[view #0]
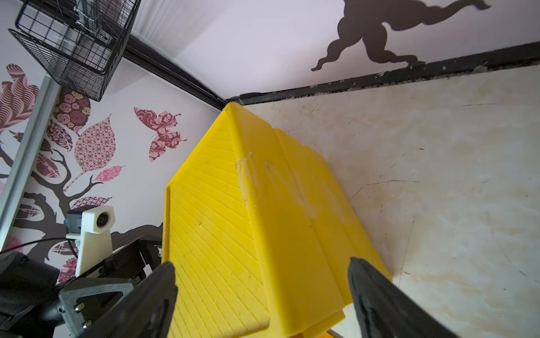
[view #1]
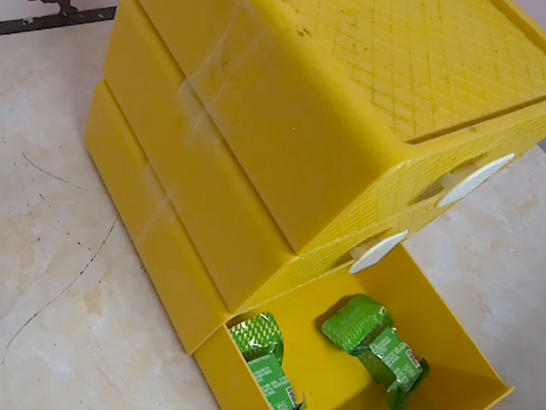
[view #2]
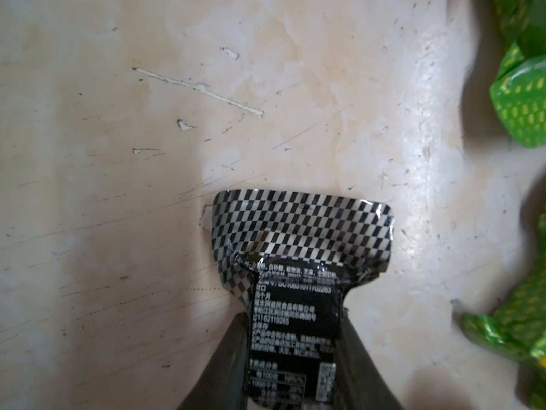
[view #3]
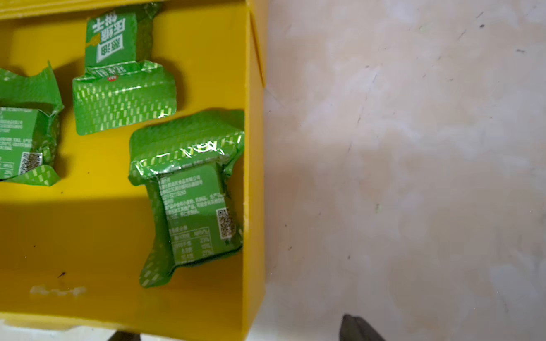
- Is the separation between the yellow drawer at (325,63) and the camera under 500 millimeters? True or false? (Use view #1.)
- True.
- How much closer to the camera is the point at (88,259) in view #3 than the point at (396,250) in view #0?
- 100 millimeters.
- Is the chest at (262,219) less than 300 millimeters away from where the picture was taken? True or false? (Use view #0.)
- True.
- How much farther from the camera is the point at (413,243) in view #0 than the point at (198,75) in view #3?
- 74 millimeters.
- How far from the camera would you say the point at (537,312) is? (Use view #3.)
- 140 millimeters.
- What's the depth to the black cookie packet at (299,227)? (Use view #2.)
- 88 millimeters.
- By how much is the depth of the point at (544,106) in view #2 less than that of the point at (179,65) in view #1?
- 215 millimeters.
